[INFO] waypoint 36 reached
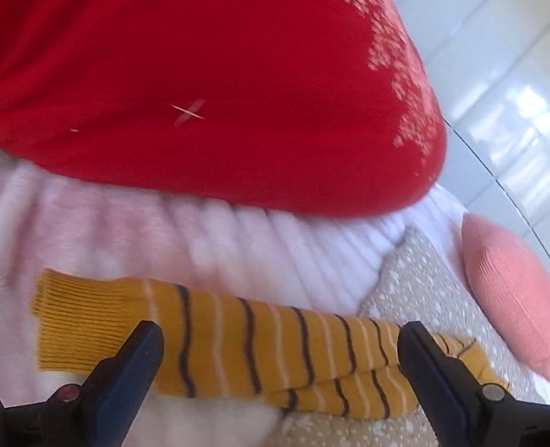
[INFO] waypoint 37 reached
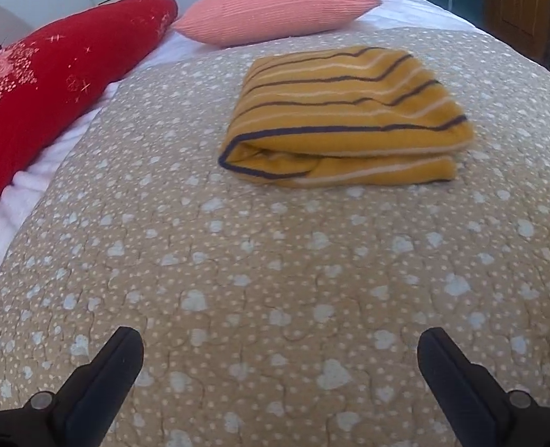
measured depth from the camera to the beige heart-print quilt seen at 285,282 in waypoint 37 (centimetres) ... 21.2
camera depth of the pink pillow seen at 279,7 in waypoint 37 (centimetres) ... 54.6
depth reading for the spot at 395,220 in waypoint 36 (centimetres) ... 50.9
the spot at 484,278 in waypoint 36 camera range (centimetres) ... 51.2
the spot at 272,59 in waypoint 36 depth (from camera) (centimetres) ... 15.1
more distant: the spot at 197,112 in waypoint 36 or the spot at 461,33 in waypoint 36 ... spot at 461,33 in waypoint 36
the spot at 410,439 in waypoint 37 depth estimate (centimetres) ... 13.5
